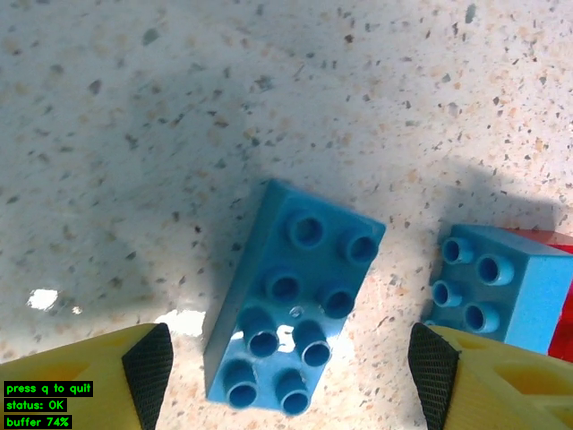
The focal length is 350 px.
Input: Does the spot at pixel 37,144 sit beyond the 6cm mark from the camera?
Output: Yes
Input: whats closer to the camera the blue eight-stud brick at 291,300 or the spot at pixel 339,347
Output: The blue eight-stud brick at 291,300
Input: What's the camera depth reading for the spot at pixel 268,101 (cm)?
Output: 9.9cm
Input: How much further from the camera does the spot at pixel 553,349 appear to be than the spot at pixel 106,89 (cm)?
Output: 3.4cm
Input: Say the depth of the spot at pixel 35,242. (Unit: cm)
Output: 9.3cm
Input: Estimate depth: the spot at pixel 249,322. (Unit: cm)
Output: 9.7cm
